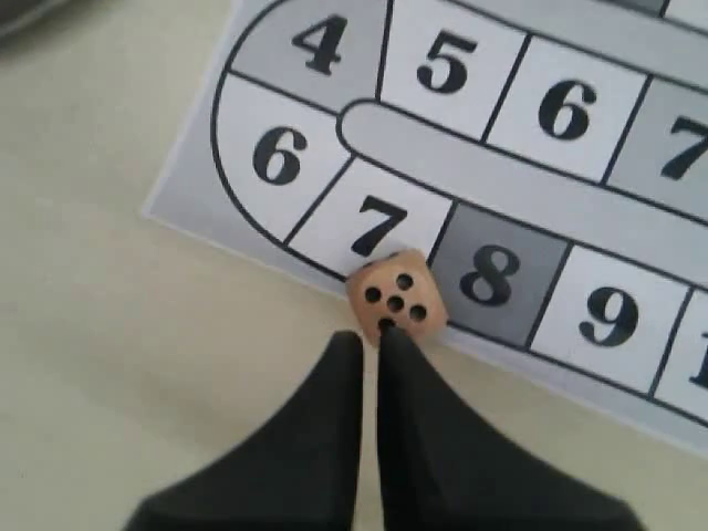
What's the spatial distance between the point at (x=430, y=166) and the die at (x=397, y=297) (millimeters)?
Approximately 55 mm
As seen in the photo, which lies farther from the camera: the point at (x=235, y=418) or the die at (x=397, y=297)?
The point at (x=235, y=418)
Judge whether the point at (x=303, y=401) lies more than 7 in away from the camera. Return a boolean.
False
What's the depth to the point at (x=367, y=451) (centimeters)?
Approximately 21.1 cm
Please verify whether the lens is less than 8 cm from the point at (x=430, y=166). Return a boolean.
False
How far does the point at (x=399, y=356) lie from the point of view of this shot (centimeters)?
Approximately 10.2 cm
